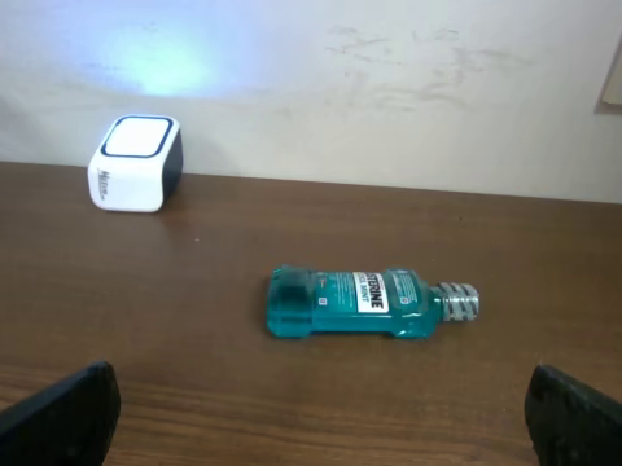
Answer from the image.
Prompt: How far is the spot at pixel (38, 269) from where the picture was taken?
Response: ~416 millimetres

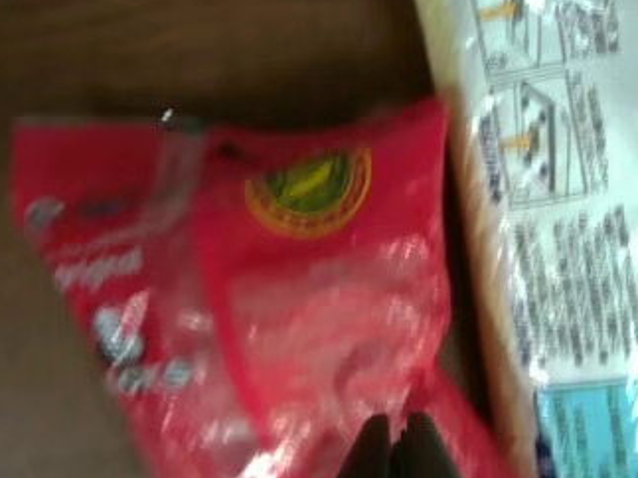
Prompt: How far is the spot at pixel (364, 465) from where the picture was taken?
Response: ~79 millimetres

